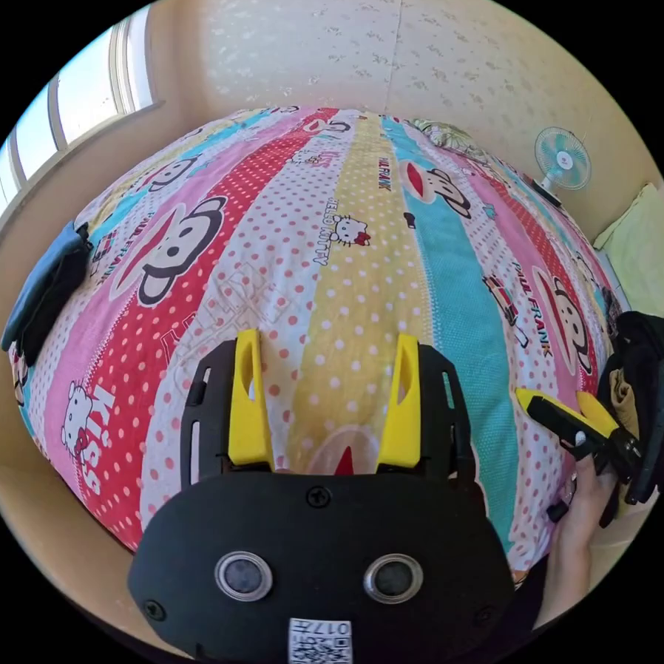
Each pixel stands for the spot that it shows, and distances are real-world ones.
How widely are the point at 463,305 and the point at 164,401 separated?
36.7 centimetres

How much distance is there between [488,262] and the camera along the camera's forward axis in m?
0.309

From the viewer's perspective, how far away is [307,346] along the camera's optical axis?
0.196 m

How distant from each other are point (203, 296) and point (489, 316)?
375mm

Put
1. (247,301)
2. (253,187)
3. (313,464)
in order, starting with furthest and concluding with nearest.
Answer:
(253,187) → (247,301) → (313,464)

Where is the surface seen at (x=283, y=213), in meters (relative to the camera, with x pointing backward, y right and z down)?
(-0.284, -0.073, -0.181)

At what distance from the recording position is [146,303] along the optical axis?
0.204 meters

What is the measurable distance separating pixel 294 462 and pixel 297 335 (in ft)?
0.379

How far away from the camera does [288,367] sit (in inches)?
7.29

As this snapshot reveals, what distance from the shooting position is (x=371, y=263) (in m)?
0.254

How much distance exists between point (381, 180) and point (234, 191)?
0.306 metres

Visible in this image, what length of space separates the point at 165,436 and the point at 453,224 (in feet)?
1.768

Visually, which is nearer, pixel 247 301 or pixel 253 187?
pixel 247 301

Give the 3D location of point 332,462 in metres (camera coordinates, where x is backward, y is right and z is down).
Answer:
(-0.153, 0.001, 0.108)

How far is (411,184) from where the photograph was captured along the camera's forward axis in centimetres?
39.0

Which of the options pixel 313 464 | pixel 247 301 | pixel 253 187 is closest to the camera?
pixel 313 464

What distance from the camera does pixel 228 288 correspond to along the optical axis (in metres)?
0.216

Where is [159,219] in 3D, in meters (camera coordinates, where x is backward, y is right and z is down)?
(-0.306, -0.358, -0.237)

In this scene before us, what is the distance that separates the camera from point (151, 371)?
16.4cm

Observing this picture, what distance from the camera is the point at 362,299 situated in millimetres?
227

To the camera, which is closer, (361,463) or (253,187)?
(361,463)

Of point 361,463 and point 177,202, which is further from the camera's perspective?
point 177,202

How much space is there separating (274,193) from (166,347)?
0.302 metres
